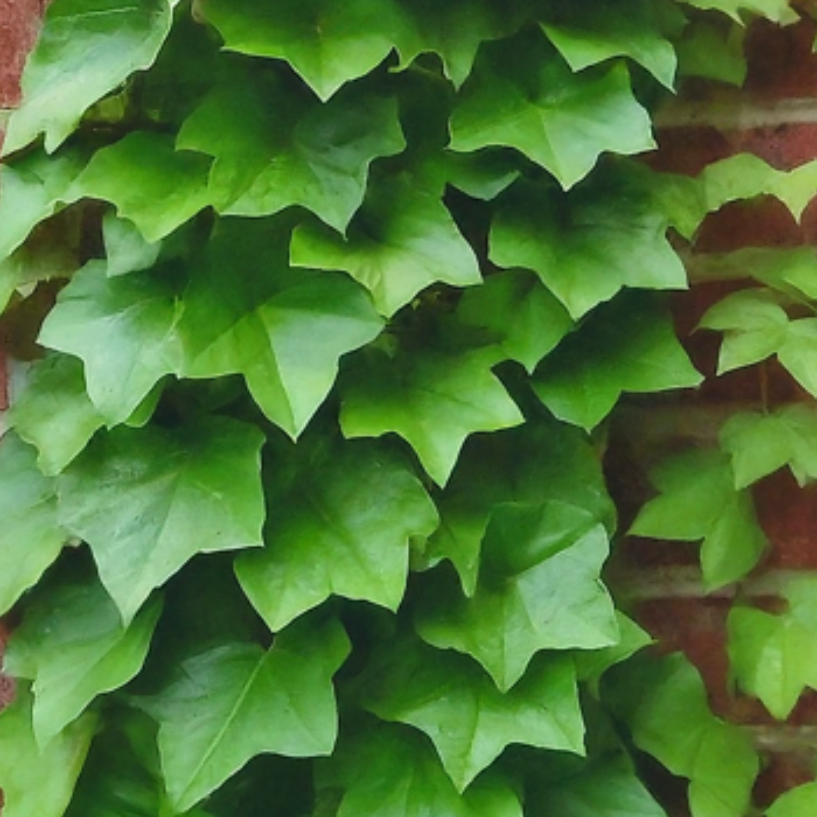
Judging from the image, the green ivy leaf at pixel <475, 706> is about 106 mm long.
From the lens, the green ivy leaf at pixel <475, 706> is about 966 mm away.
